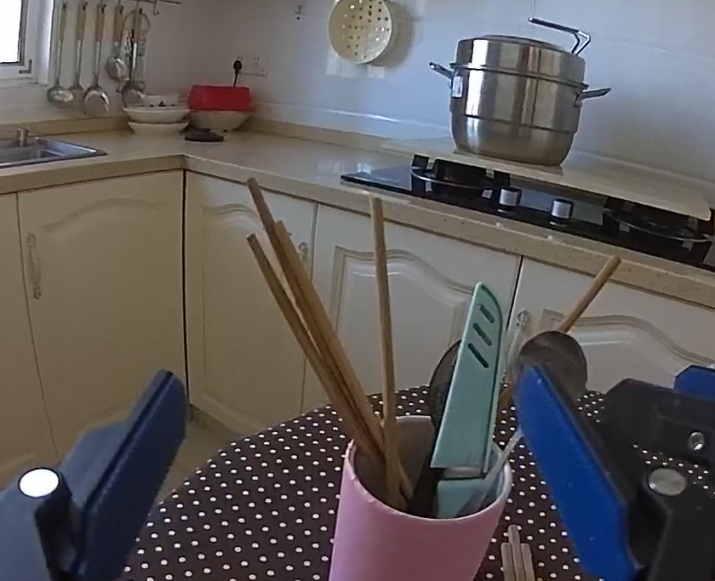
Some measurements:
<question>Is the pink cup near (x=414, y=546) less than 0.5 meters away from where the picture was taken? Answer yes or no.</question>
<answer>Yes.</answer>
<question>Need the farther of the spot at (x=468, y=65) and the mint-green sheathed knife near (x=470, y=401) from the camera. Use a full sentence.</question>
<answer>Between the spot at (x=468, y=65) and the mint-green sheathed knife near (x=470, y=401), the greater distance from the camera belongs to the spot at (x=468, y=65).</answer>
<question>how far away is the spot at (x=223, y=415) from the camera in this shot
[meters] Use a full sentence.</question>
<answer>From the lens, the spot at (x=223, y=415) is about 1.359 meters away.</answer>
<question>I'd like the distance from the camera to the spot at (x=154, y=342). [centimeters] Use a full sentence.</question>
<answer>In this image, the depth of the spot at (x=154, y=342) is roughly 125.9 centimeters.</answer>
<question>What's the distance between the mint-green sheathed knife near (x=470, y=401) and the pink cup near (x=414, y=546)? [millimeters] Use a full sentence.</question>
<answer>The actual distance between the mint-green sheathed knife near (x=470, y=401) and the pink cup near (x=414, y=546) is close to 79 millimeters.</answer>
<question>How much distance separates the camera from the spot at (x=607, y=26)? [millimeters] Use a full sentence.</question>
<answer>The camera is separated from the spot at (x=607, y=26) by 1073 millimeters.</answer>
